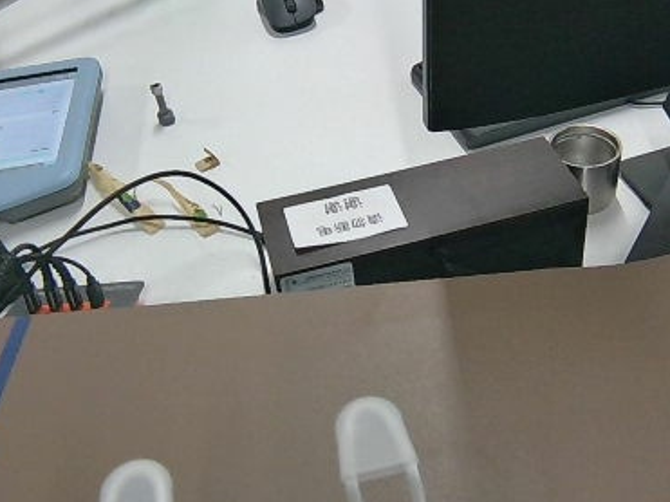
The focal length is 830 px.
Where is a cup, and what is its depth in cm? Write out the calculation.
Position in the image: (587, 150)
Edges: (574, 124), (615, 195)
Size in pixels = sqrt((615 - 574)^2 + (195 - 124)^2) = 82 px
Real size ≈ 6.8 cm
Distance from the camera = focal length * real size / size in pixels = 830 * 6.8 / 82 = 68.8 cm
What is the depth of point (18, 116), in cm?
79.3
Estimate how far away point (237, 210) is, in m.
0.711
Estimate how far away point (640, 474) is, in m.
0.386
